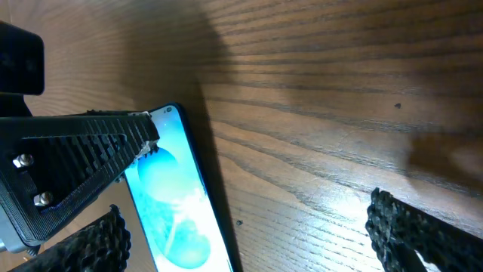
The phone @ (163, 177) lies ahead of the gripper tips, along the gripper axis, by 8.4 cm.
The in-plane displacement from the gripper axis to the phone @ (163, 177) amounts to 5.8 cm left and 3.6 cm down.
